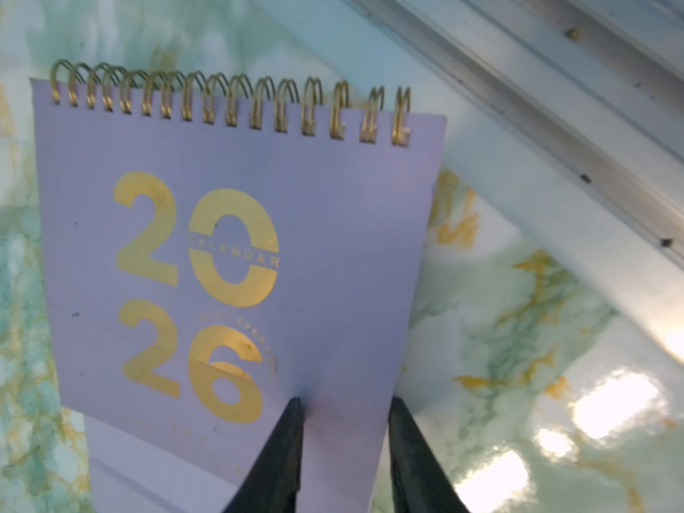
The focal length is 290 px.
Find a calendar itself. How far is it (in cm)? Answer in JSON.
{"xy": [237, 201], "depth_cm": 8.7}
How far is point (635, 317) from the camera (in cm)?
7.2
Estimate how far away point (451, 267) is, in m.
0.084
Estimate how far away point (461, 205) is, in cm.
8.0
